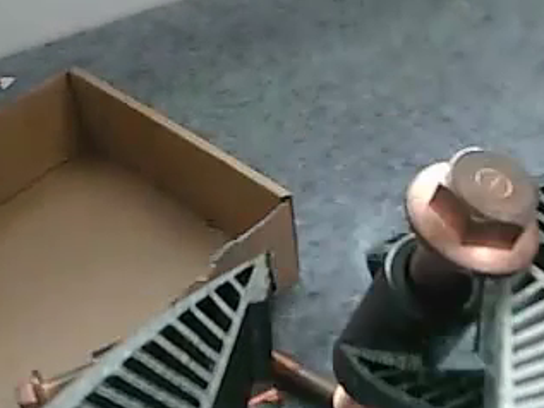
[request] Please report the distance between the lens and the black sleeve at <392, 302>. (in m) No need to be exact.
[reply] 0.11
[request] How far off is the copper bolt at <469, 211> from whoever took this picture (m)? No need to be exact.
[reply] 0.10
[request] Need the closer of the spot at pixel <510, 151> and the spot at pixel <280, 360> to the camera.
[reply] spot at pixel <280, 360>
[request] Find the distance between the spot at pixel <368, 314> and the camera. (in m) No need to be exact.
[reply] 0.12
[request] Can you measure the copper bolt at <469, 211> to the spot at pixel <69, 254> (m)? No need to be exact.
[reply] 0.26
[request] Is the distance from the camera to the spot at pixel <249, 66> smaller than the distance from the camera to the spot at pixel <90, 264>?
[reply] No.
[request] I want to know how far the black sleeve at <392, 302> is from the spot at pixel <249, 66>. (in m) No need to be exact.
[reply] 0.32
